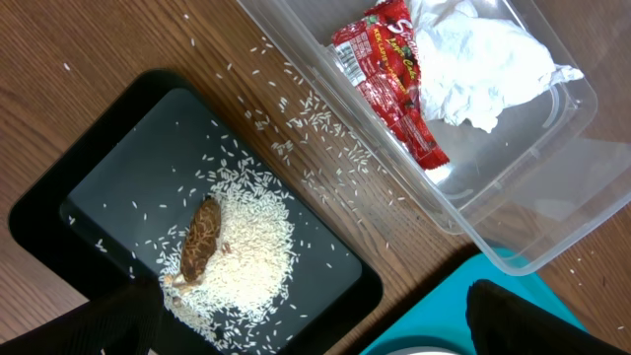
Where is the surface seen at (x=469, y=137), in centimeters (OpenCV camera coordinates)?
(14.4, -3.9, 30.2)

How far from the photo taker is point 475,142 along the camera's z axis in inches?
11.94

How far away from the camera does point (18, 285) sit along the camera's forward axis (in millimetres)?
296

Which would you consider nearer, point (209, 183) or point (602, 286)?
point (209, 183)

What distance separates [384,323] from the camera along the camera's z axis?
33.2cm

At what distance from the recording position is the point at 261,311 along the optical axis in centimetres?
31.6

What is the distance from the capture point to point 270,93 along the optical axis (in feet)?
0.932

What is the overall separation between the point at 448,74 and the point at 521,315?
0.703 ft

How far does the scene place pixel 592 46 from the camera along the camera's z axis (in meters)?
0.302

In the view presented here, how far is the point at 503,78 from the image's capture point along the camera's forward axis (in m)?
0.236

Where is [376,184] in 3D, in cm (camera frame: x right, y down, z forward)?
(5.6, 0.6, 30.6)

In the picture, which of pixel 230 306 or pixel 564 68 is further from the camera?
pixel 230 306

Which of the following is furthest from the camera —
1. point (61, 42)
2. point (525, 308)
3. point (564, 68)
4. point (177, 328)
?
point (177, 328)

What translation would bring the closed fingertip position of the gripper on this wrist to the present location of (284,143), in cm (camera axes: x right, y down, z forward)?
(-2.9, -6.6, 19.7)

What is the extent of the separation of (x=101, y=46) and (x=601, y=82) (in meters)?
0.461

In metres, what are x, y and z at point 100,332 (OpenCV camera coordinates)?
(-0.047, 0.033, 0.068)

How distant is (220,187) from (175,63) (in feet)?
0.373

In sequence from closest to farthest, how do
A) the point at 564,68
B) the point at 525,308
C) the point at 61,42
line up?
the point at 525,308, the point at 564,68, the point at 61,42

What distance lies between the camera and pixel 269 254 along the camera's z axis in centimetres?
30.6

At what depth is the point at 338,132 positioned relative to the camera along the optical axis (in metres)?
0.295

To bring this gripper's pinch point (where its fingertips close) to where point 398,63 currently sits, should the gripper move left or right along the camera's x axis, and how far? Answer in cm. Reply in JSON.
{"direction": "right", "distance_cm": 6.4}

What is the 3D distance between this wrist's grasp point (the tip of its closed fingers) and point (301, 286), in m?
0.231

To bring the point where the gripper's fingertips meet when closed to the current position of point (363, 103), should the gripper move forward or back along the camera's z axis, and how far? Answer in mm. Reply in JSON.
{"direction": "forward", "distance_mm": 110}

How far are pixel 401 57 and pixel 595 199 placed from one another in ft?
0.568

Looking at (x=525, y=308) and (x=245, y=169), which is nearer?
(x=525, y=308)

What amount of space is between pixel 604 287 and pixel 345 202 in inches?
12.02
